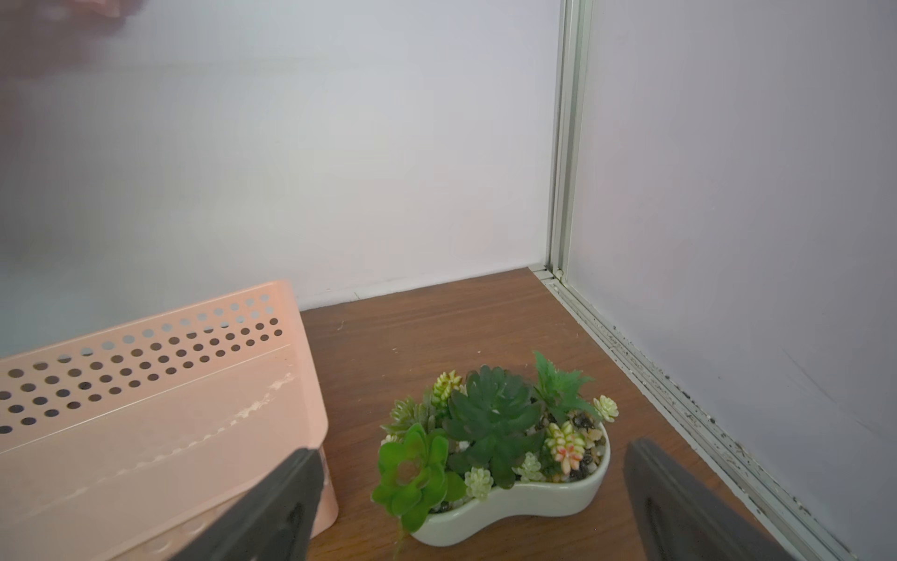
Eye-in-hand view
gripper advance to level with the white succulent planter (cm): 6.1
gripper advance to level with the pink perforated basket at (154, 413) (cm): 17.1
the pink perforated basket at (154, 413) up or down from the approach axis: down
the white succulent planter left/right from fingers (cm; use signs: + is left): -5.1
